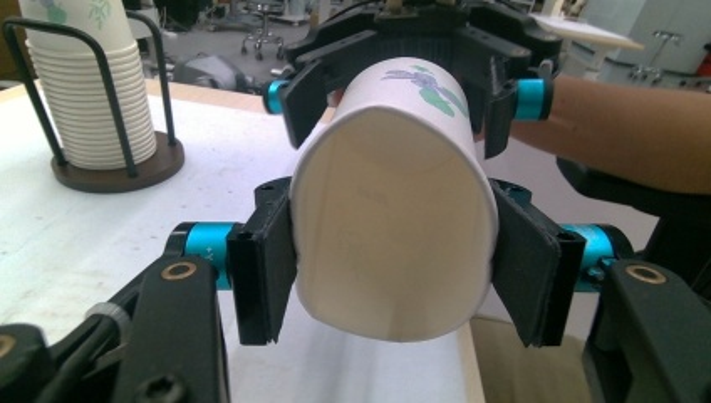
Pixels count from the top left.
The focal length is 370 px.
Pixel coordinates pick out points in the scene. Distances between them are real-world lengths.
distance the spot at pixel (267,34) to the spot at pixel (7,209):
3.65m.
the spot at pixel (391,180) range from camera:
0.09m.
Euclidean distance the spot at pixel (285,240) to the spot at pixel (409,128):
0.04m.
3D dist the spot at pixel (433,296) to the spot at pixel (79,338):
0.08m.
farther from viewpoint the spot at pixel (409,128) vs the spot at pixel (79,338):
The spot at pixel (409,128).
lens-to-spot at pixel (285,240) distance:
0.09m.
